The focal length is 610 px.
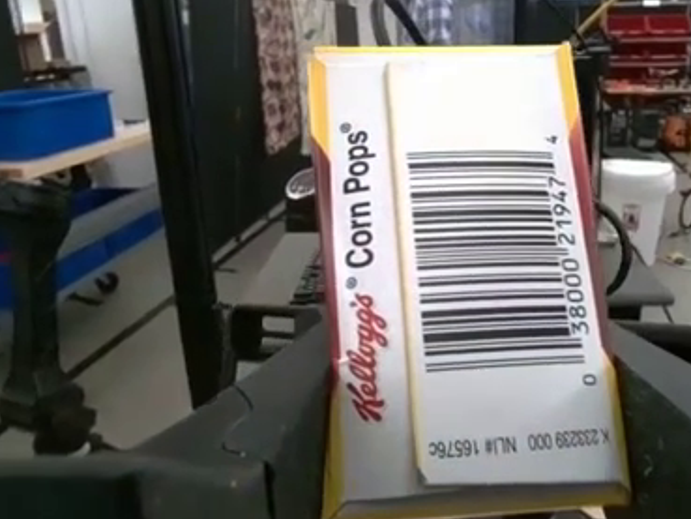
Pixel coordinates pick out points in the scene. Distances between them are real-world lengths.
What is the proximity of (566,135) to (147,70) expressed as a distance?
56.0 centimetres

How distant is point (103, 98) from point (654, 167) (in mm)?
2978

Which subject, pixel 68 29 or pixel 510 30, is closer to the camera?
pixel 510 30

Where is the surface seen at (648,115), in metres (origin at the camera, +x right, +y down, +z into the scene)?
(3.092, -1.469, 5.836)

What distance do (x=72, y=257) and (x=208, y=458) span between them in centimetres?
298.7

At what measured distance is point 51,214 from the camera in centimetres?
69.4

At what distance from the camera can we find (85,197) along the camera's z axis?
10.779 ft

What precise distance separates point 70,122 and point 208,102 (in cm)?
147.0

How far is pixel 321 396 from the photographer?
0.265 feet

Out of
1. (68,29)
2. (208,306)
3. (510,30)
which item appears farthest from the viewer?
(68,29)

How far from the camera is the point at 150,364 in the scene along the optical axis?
2.974 m

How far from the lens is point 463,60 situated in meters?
0.100

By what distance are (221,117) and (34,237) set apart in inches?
138.92

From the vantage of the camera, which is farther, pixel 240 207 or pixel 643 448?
pixel 240 207

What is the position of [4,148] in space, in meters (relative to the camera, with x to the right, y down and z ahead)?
(-1.232, -0.405, 2.302)

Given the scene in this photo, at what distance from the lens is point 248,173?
4.536 meters

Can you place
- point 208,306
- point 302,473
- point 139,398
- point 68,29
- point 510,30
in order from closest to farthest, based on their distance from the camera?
point 302,473
point 208,306
point 510,30
point 139,398
point 68,29

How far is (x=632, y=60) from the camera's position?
5786 mm

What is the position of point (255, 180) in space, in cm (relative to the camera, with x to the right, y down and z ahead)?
(-67.1, -60.4, 469.2)

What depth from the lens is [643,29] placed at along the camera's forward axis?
5643 mm

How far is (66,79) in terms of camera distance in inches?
141.26

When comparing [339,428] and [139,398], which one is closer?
[339,428]

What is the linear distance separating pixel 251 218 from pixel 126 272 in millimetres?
1010
